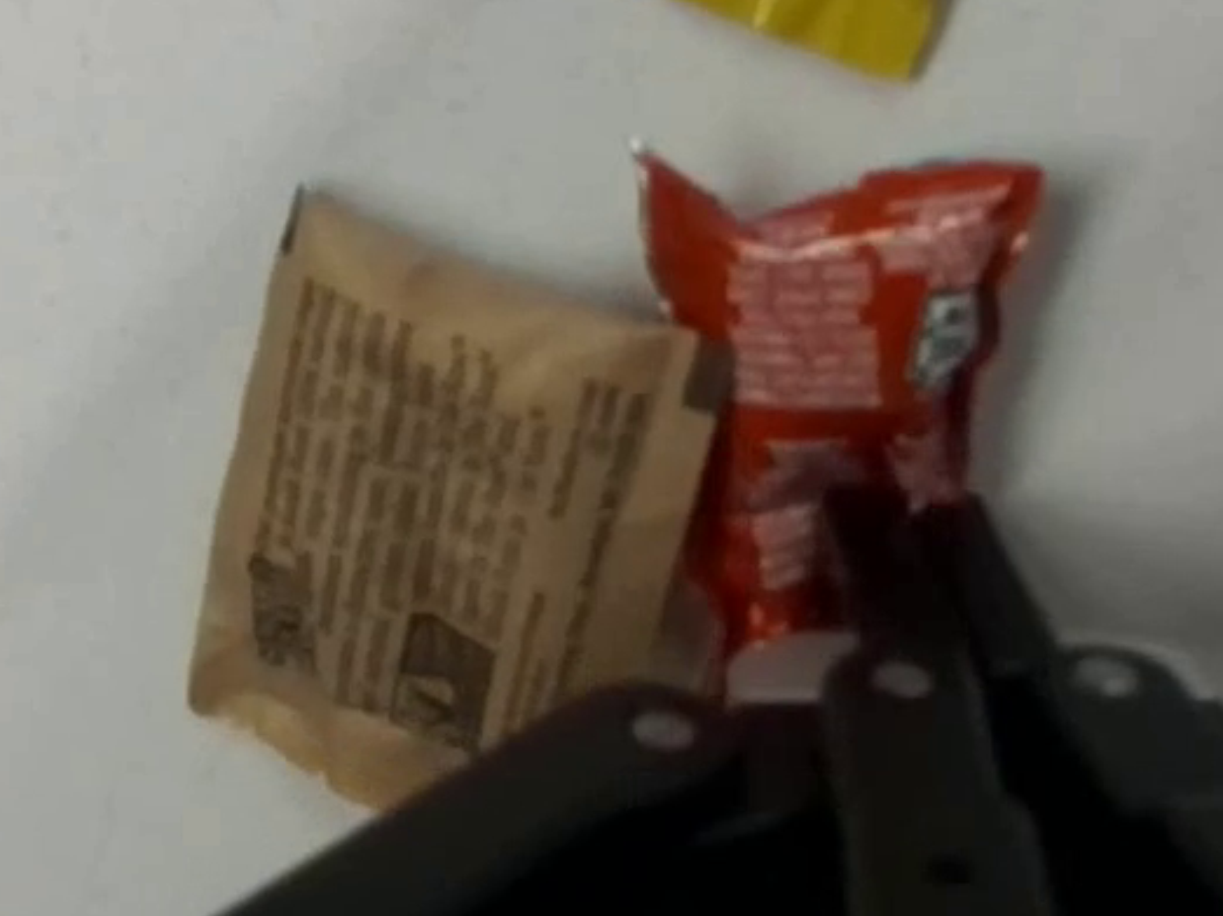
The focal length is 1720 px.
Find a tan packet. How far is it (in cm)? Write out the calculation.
Position in the image: (474, 415)
Edges: (228, 472), (671, 573)
Apparent size = sqrt((671 - 228)**2 + (573 - 472)**2) = 454 px
Real size ~ 4.7 cm
Distance from the camera = focal length * real size / apparent size = 1720 * 4.7 / 454 = 17.8 cm
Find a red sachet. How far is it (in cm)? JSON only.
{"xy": [839, 286], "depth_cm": 15.3}
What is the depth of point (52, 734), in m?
0.197
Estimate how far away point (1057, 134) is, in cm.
16.2
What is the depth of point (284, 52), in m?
0.169
